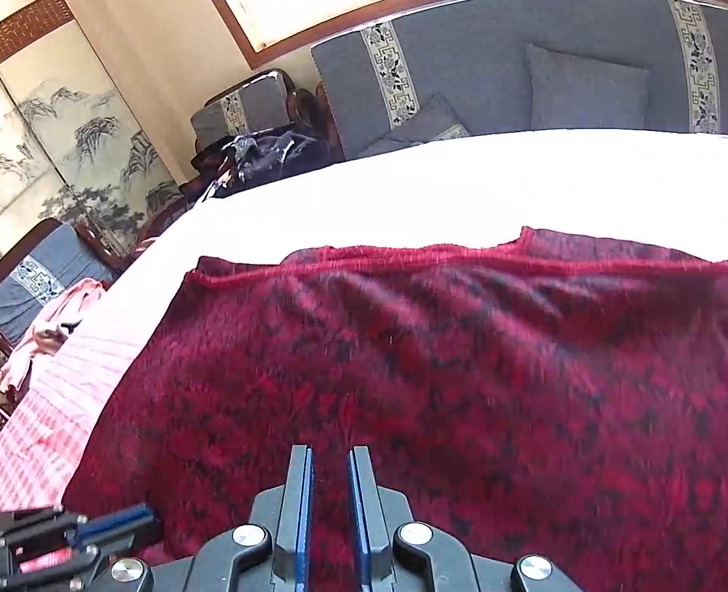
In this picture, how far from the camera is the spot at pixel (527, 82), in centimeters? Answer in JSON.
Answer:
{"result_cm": 96.8}
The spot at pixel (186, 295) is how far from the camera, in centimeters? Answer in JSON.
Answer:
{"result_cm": 29.7}
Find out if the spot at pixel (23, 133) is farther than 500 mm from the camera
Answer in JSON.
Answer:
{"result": true}
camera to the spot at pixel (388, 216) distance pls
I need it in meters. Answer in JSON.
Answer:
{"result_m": 0.406}
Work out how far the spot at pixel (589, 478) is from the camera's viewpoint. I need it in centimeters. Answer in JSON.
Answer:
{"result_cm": 12.8}
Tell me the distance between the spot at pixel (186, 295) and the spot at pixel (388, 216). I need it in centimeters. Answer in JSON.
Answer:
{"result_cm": 21.4}
